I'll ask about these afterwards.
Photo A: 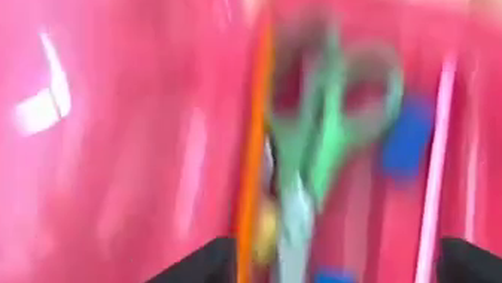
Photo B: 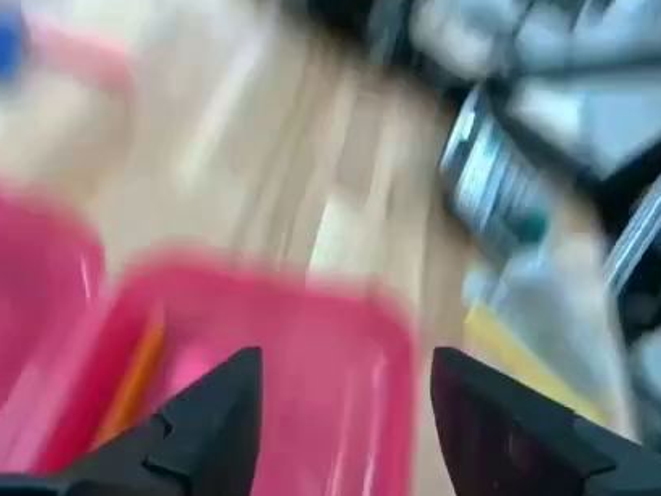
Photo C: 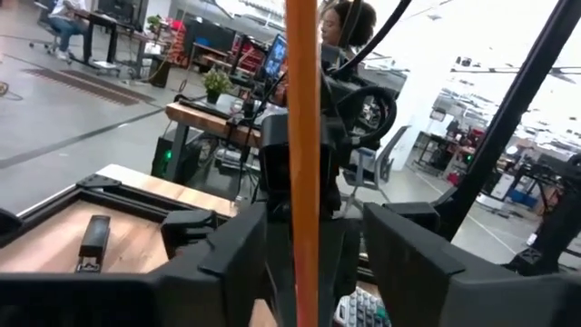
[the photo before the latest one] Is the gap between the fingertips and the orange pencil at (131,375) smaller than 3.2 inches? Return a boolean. false
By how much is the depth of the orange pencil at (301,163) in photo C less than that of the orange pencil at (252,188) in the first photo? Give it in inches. 5.7 inches
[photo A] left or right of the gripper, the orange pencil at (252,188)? left
